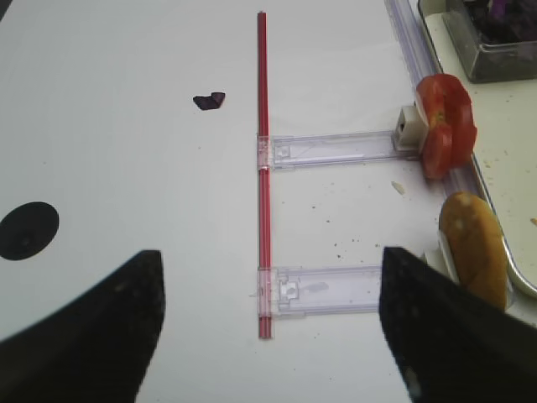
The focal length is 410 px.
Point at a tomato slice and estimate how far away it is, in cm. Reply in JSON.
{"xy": [435, 155], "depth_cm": 34.4}
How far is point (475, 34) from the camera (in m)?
0.410
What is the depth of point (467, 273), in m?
0.266
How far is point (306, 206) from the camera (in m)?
0.373
